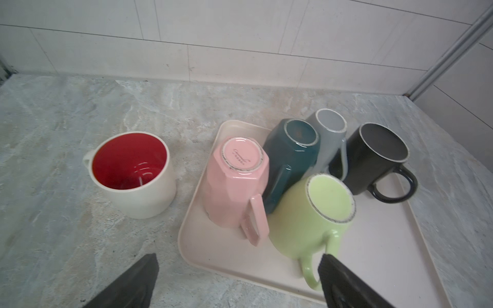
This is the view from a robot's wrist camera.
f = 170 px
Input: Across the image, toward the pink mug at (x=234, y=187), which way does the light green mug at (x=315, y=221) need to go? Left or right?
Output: left
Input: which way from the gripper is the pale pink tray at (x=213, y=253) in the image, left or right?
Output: left
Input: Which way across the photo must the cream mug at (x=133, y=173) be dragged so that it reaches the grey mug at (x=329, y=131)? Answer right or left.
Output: right
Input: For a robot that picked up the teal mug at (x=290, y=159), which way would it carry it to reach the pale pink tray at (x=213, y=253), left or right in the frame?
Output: left
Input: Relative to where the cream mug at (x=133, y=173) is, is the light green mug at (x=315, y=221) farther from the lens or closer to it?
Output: closer
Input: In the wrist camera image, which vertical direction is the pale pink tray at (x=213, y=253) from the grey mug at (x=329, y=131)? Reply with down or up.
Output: down
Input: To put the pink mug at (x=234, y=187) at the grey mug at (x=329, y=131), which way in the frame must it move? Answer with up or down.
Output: up
